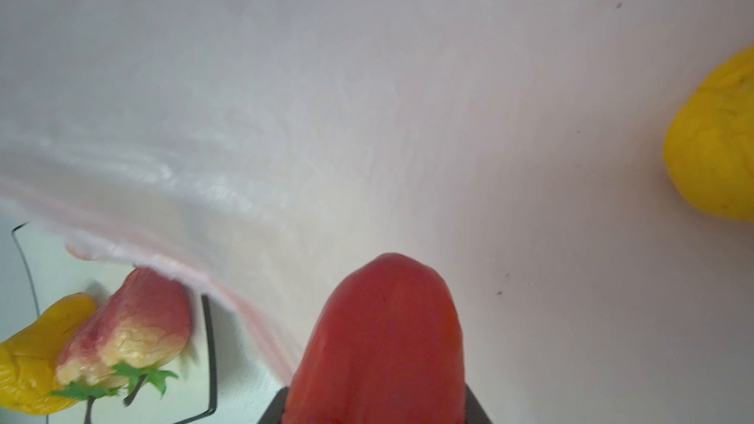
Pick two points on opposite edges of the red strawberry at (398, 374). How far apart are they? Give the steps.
Physical size ≈ 4.0 cm
Edges: (295, 374), (464, 374)
Size in pixels = 464 - 295 = 169 px
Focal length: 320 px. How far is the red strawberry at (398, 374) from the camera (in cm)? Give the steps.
Depth = focal length * physical size / size in pixels = 320 * 4.0 / 169 = 7.6 cm
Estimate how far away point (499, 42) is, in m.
0.166
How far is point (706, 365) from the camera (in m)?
0.129
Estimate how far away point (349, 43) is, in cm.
20.1
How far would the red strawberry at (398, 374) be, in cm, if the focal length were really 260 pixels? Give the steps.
Depth = focal length * physical size / size in pixels = 260 * 4.0 / 169 = 6.2 cm
